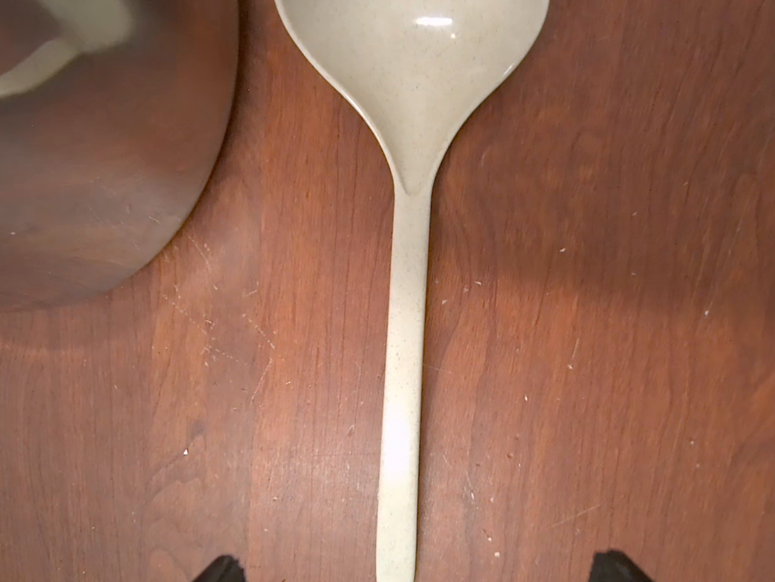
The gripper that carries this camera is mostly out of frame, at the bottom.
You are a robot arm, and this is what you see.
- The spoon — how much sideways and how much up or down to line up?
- Left by 5 mm, up by 113 mm.
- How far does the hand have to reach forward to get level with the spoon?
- 147 mm.
